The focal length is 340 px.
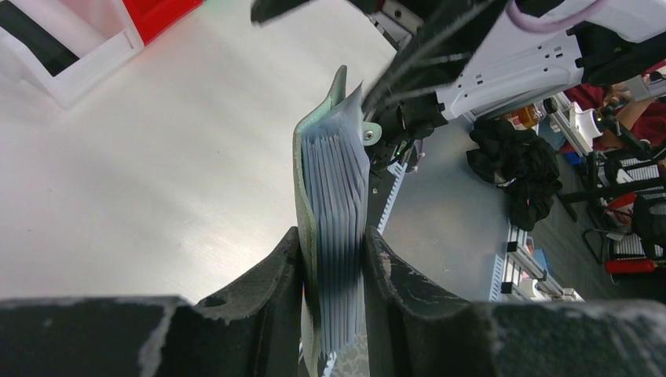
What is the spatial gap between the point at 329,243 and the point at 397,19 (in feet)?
0.622

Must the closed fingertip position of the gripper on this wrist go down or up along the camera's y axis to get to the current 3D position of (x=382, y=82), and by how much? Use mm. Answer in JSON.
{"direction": "up", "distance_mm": 77}

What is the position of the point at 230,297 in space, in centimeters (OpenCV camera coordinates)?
(-2.4, 2.4, 7.6)

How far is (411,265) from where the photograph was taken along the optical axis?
63.8cm

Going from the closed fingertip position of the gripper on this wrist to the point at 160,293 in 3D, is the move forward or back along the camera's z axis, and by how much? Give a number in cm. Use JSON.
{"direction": "forward", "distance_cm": 23.7}

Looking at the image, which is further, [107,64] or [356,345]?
[356,345]

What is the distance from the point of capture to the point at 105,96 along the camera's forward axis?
399mm

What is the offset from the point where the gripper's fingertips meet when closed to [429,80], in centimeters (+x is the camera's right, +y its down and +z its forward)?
(5.9, -8.7, 6.3)

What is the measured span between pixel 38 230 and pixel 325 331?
1.181 feet

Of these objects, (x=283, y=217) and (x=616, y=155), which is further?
(x=616, y=155)

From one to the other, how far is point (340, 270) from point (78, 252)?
1.167 ft

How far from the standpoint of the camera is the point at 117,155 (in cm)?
39.2

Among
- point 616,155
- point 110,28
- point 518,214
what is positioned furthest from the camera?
point 616,155

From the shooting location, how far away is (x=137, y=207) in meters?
0.393

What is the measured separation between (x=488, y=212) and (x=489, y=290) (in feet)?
0.629

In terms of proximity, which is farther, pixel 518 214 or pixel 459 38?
pixel 518 214

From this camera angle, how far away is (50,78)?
1.097ft

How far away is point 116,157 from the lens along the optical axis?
1.285ft

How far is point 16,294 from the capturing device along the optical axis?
1.037 feet

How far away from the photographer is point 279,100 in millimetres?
549

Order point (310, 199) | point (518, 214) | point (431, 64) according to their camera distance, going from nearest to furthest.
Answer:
point (310, 199)
point (431, 64)
point (518, 214)

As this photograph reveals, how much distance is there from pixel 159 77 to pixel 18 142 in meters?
0.167

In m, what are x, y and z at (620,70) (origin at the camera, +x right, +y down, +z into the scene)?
(0.361, -0.153, 0.430)

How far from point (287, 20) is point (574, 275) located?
356.8cm

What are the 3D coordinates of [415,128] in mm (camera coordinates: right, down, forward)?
(130, -104, 579)

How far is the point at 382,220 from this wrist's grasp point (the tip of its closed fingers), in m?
0.478

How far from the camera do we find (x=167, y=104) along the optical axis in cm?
44.0
